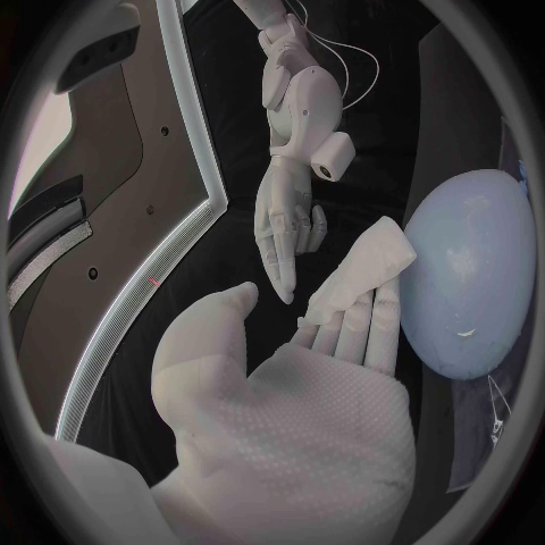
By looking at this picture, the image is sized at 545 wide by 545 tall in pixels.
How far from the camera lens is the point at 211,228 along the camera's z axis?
145.5 centimetres

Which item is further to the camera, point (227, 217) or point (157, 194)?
point (227, 217)

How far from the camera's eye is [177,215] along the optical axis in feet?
3.887

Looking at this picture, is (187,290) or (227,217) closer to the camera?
(187,290)

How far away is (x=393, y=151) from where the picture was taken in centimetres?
62.0

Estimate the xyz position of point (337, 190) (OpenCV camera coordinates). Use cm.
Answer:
(44.6, -47.0, 97.0)

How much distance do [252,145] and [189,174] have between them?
619 millimetres

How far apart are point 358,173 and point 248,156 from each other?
90.8cm

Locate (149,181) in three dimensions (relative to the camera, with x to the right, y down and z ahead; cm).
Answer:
(-100.0, -59.3, 90.6)

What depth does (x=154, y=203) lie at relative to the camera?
99.0 cm

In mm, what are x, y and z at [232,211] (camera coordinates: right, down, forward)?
(-449, -527, 1557)

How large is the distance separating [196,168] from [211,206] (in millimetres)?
344

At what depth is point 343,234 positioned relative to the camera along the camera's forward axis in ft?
3.098

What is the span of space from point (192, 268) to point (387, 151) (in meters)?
1.519

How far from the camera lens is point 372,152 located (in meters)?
0.700

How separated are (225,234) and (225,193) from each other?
49.4 cm

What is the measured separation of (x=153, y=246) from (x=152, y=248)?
13mm

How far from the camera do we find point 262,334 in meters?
0.723

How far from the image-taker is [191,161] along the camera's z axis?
116.3cm

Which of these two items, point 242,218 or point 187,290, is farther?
point 242,218

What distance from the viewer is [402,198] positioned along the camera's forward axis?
720 mm
